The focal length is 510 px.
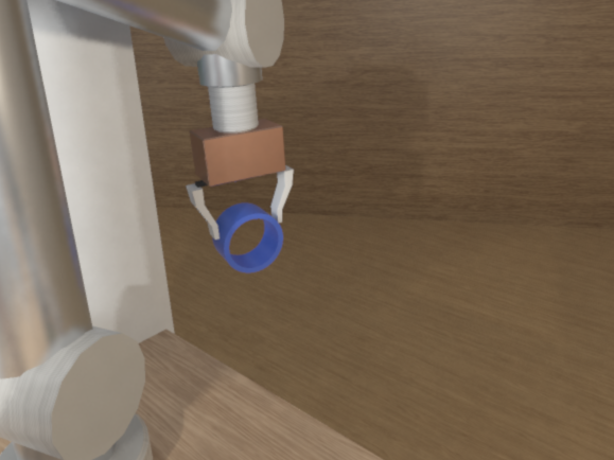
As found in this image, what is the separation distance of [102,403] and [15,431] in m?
0.063

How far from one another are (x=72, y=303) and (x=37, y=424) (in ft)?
0.296

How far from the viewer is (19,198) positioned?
0.353 m

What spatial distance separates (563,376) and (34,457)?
6.157ft

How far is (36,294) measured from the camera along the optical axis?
37.8 centimetres

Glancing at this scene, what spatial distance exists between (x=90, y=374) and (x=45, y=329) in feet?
0.168

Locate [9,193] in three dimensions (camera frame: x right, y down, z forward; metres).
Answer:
(-0.201, -0.025, 0.348)

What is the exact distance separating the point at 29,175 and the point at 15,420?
18.8cm

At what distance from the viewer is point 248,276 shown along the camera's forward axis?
104.82 inches

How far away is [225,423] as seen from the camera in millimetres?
552

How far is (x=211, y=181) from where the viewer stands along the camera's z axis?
657mm

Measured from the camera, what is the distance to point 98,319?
639 mm

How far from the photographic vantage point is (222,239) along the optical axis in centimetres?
71.2

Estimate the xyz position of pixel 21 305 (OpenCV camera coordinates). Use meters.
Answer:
(-0.207, 0.055, 0.376)

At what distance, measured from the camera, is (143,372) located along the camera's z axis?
1.543 feet

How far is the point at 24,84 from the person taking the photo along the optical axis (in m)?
0.341

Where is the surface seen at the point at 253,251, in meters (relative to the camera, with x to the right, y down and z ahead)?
(-0.080, 0.033, 0.782)
